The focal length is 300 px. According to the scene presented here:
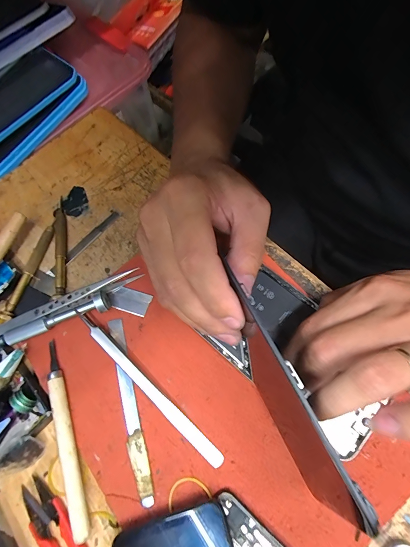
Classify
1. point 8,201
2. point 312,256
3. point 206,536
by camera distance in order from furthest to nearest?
point 312,256 → point 8,201 → point 206,536

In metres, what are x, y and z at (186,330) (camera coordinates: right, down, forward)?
(-0.015, 0.046, 0.239)

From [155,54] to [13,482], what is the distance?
54.3 centimetres

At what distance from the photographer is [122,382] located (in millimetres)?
225

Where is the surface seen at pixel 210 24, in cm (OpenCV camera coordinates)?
(0.5, -25.1, 30.3)

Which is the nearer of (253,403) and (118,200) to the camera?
(253,403)

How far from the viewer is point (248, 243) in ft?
0.614

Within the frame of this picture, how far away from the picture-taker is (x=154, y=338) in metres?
0.237

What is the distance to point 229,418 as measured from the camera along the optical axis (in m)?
0.213

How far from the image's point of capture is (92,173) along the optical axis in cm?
30.6

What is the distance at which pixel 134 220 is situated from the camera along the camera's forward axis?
28.4 centimetres

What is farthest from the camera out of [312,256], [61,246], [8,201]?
[312,256]

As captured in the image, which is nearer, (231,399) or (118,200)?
(231,399)

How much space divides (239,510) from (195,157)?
0.248 m

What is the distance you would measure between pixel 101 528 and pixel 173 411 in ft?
0.284

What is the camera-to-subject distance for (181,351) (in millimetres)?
233

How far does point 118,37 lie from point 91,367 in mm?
455

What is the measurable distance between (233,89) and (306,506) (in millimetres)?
359

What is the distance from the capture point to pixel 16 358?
22.3 centimetres

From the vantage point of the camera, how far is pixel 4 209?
0.961 ft

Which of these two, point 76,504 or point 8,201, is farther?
point 8,201

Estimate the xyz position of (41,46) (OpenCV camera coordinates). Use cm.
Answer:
(-20.6, -28.7, 38.0)

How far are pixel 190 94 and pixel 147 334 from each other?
0.232 metres
